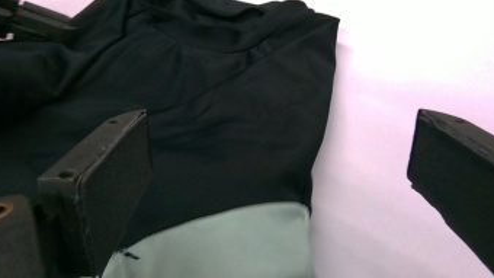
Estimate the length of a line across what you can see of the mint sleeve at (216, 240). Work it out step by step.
True size ≈ 8.1 cm
Edges: (140, 240), (308, 240)
Size in pixels = 308 - 140 = 168 px
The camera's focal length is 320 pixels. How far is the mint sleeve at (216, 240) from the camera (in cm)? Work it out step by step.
Distance = focal length × true size / size in pixels = 320 × 8.1 / 168 = 15.4 cm
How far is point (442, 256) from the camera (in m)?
0.137
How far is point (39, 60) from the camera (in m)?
0.199
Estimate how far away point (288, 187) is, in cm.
16.0
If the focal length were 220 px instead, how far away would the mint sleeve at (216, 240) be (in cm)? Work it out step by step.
Distance = focal length × true size / size in pixels = 220 × 8.1 / 168 = 10.6 cm
